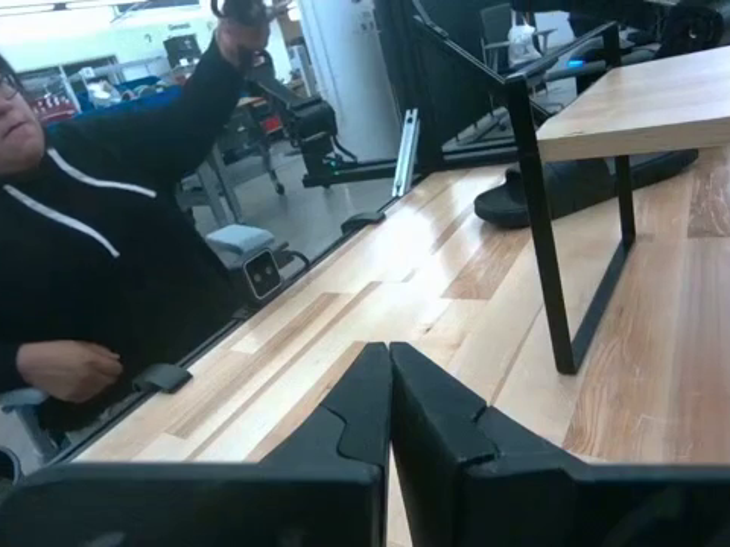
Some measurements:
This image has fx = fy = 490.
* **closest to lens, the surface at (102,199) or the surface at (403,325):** the surface at (403,325)
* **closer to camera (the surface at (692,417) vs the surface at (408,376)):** the surface at (408,376)
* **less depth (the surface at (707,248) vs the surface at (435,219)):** the surface at (707,248)
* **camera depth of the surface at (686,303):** 0.345 m
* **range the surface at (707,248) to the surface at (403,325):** 0.249 m
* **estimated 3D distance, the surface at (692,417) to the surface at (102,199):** 0.566 m
